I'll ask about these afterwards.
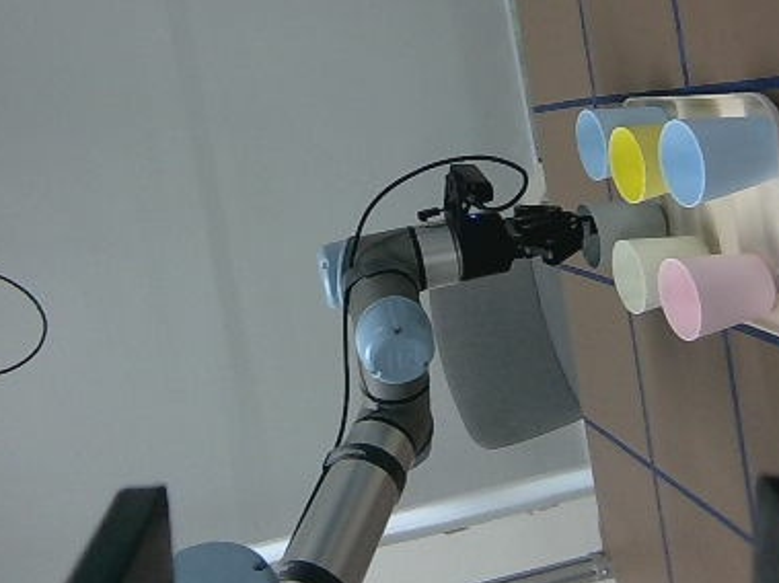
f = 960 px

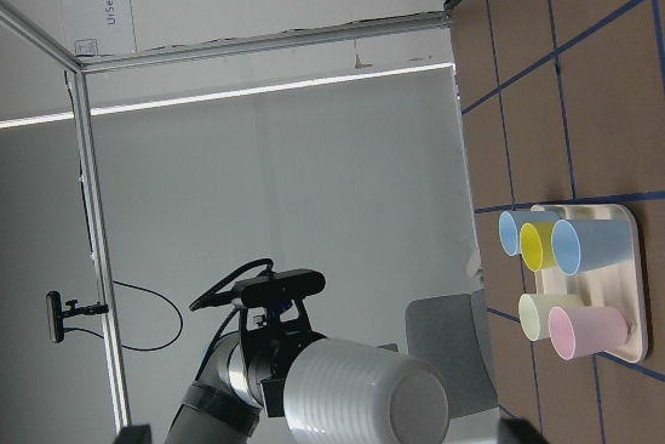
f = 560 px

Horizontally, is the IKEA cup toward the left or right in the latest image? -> Right
